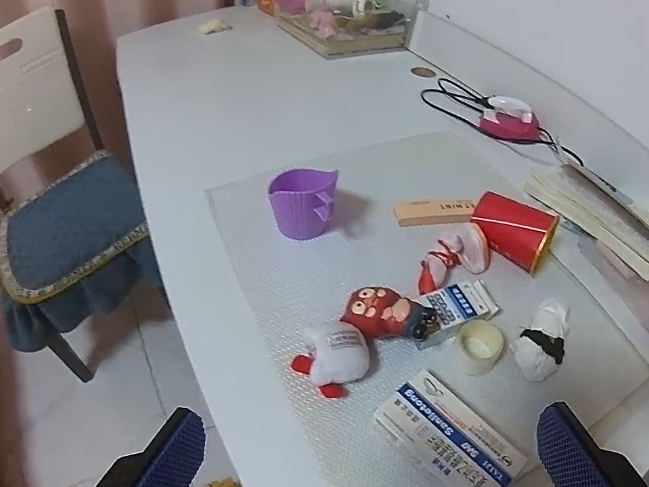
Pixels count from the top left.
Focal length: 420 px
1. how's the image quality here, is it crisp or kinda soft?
it's a bit soft and grainy, but the objects are still easy to make out.
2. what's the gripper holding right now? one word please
nothing
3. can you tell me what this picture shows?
a white table with a purple cup, a tipped red can, small boxes, a roll of tape and some little toys on a clear textured mat, with a chair off to the left and gripper fingers at the bottom.
